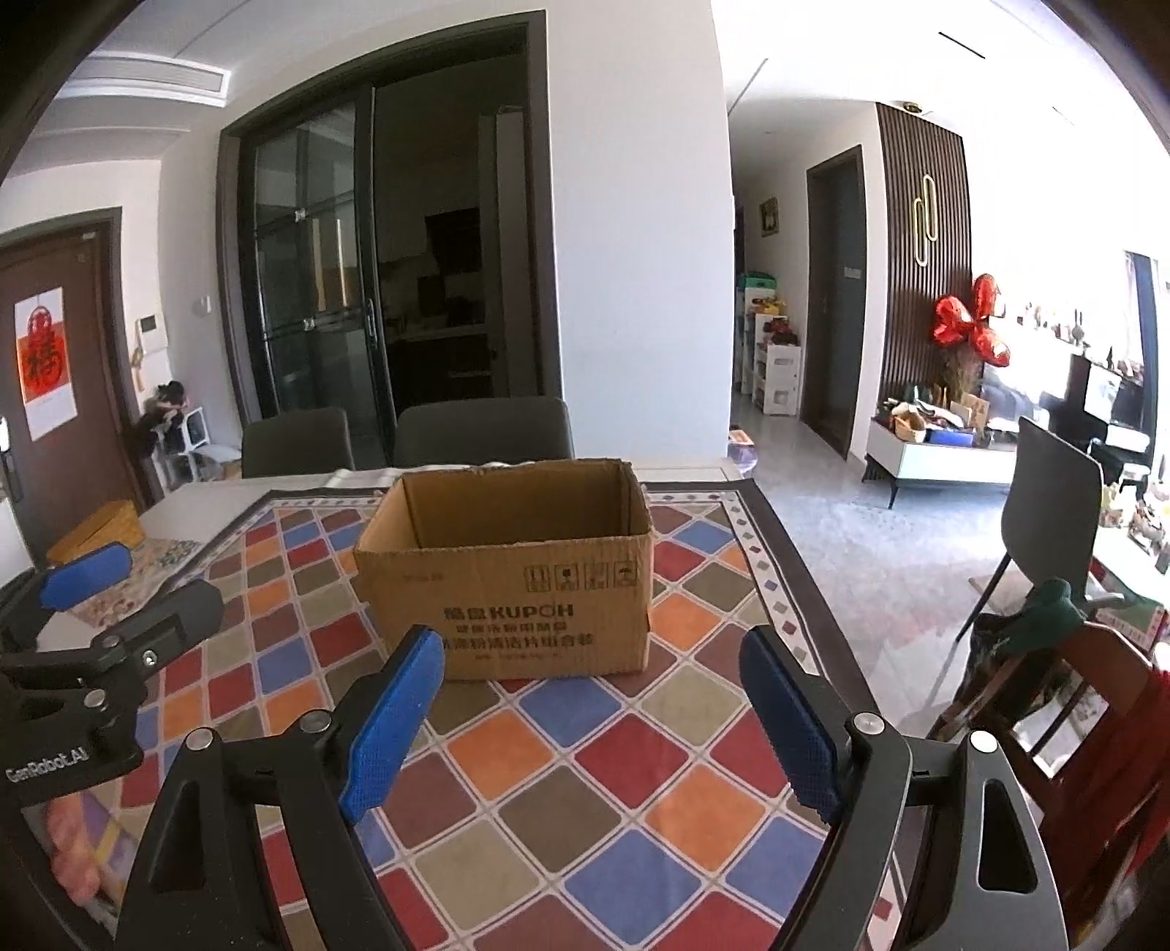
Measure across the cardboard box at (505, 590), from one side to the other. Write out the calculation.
True span ~ 20.1 cm
Edges: (500, 467), (509, 678)
Span in the image = sqrt((509 - 500)**2 + (678 - 467)**2) = 211 px
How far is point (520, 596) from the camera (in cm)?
33.1
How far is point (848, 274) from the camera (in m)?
2.481
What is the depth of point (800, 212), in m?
2.742
